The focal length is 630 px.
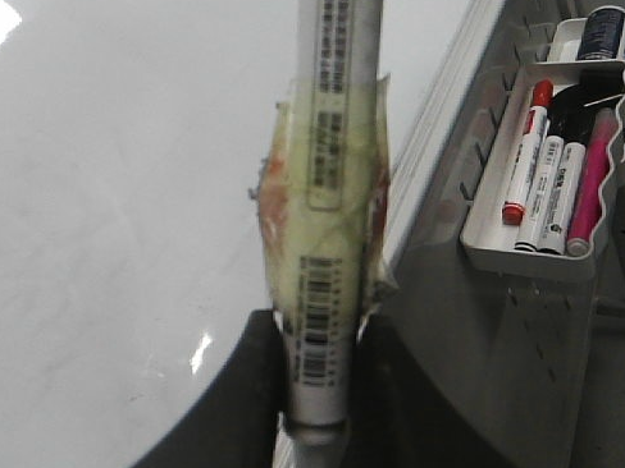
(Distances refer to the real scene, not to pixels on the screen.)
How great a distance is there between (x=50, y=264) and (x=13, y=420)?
51mm

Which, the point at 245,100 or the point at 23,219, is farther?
the point at 245,100

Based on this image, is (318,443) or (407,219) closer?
(318,443)

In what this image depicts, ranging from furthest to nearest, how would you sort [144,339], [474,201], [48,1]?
[474,201], [48,1], [144,339]

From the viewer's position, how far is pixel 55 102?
246 millimetres

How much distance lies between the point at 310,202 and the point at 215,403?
0.095ft

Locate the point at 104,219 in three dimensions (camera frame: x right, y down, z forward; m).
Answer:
(-0.077, -0.006, 0.235)

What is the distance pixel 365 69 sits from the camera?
0.083 metres

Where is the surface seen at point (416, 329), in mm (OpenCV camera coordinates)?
(62, 56, 381)

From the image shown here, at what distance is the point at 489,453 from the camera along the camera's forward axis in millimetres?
75

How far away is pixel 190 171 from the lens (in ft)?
0.830

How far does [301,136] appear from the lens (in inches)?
3.36

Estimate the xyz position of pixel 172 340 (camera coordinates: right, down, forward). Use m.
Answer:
(-0.049, 0.037, 0.227)

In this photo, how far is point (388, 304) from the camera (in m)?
0.357

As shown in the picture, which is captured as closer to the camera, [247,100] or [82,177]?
[82,177]

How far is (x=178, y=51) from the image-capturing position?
273 mm

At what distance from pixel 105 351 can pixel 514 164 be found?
1.153 feet

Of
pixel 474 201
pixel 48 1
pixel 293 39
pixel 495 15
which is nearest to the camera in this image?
pixel 48 1

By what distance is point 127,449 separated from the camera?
8.26 inches

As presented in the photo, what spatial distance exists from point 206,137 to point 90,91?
1.93 inches

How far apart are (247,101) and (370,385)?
0.665ft

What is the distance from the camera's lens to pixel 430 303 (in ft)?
1.308

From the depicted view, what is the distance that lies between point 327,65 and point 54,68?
0.203 m
